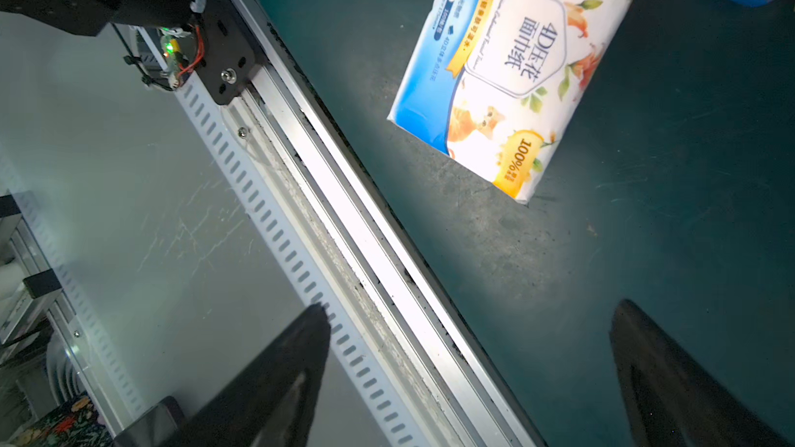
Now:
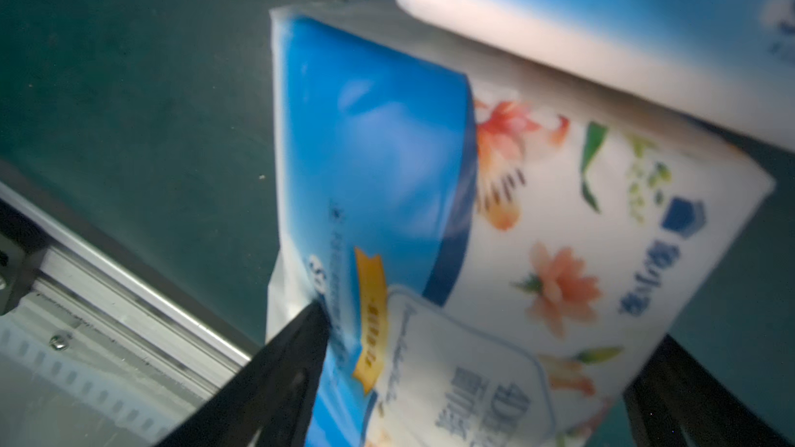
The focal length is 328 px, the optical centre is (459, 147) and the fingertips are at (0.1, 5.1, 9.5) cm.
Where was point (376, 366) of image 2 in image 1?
[473, 42]
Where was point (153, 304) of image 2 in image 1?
[305, 116]
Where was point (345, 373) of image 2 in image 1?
[444, 64]
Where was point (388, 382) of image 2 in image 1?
[480, 48]
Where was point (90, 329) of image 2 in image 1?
[261, 129]
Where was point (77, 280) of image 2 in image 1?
[268, 91]
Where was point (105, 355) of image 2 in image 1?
[263, 148]
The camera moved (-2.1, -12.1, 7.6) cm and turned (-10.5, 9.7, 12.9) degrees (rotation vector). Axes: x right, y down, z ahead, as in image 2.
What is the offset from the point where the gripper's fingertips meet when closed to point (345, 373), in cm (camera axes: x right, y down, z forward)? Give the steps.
In image 1: (444, 64)
Lens distortion: small
With the camera's turn undone = (444, 64) rotated by (10.5, -9.7, -12.9) degrees = (357, 6)
Shift in y = 6 - 373 = -367 px
Pixels from centre = 6 - 147 = -141 px
Depth = (focal length * move down - pixels from centre * move ahead) / shift = (328 * (-12.1) - (-141) * 7.6) / (-367) = (-3968.8 - (-1071.6)) / (-367) = -2897.2 / (-367) = 7.9 cm
Right of the camera ~ -2.8 cm
Down from the camera ~ 5.1 cm
From the fingertips = (right, down, depth) - fingertips = (-2.8, 5.1, 7.9) - (0.1, 5.1, 9.5) = (-2.9, 0.0, -1.6) cm
If I closed now, would that point be between the fingertips? maybe
